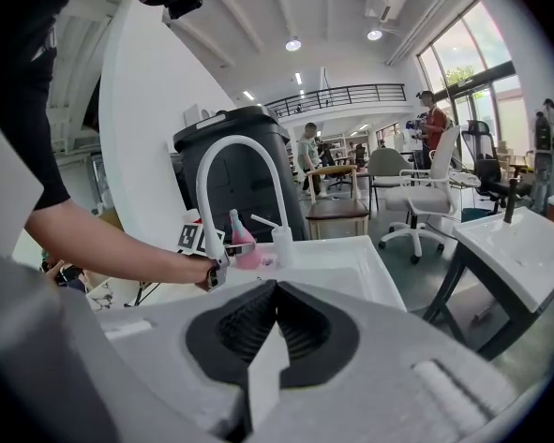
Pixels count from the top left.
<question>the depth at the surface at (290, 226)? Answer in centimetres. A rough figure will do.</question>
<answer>It's about 69 cm away.</answer>
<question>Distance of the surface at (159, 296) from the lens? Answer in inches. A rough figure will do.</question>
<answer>I'd estimate 14 in.</answer>
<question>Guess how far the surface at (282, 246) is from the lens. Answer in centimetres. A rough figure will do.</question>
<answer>Looks like 40 cm.</answer>
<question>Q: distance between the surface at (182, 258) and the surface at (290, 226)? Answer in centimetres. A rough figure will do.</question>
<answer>Somewhere around 51 cm.</answer>
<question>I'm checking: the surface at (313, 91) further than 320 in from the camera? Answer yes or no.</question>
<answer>no</answer>
